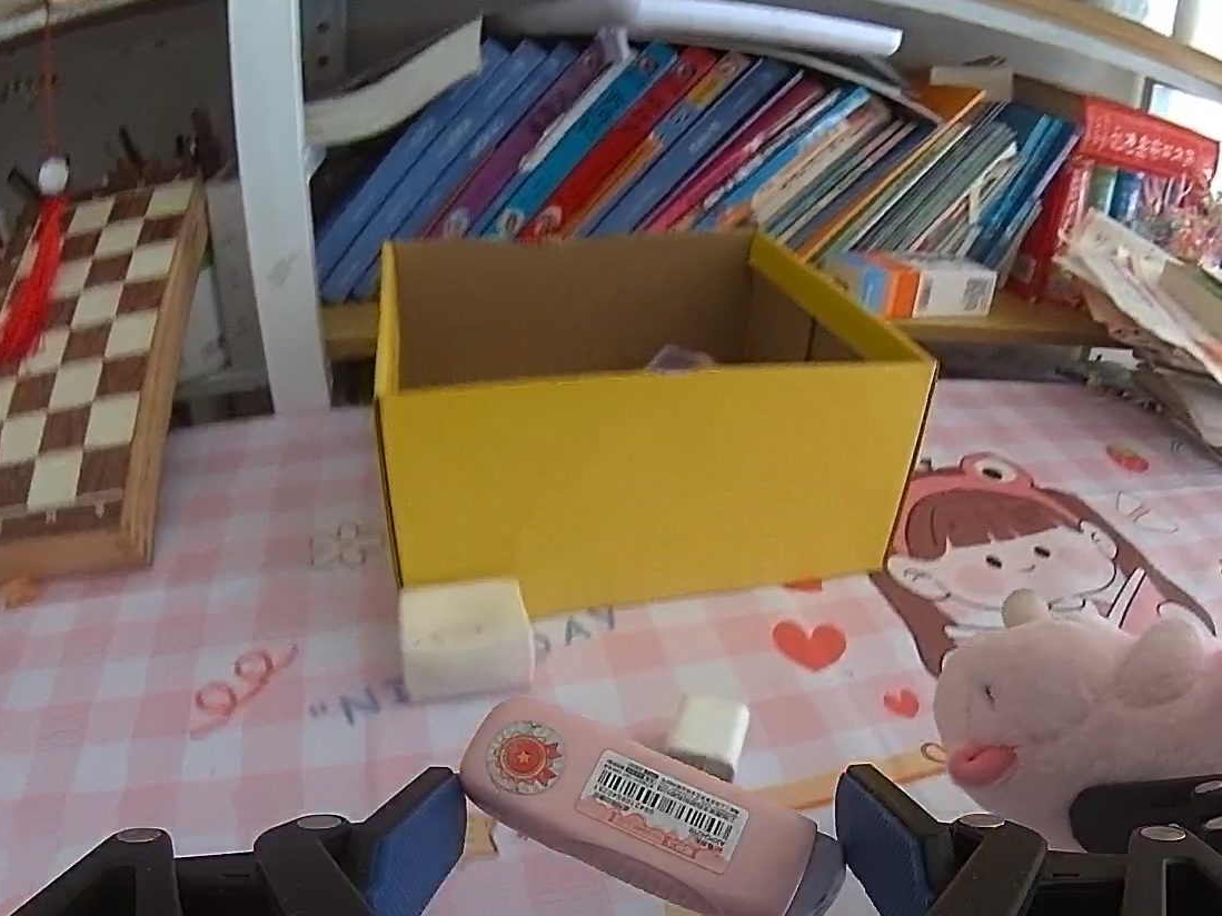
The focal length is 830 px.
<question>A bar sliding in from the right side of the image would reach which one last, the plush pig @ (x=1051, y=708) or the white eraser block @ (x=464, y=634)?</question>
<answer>the white eraser block</answer>
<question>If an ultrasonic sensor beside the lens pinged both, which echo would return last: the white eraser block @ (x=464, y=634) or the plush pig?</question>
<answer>the white eraser block</answer>
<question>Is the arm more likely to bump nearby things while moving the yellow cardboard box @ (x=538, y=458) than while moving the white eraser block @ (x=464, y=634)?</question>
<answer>yes</answer>
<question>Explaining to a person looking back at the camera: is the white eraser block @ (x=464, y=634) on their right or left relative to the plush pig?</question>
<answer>right</answer>
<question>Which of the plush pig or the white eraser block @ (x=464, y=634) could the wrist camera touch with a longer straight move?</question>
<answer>the white eraser block</answer>
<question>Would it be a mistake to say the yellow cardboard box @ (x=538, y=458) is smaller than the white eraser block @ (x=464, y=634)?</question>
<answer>yes</answer>
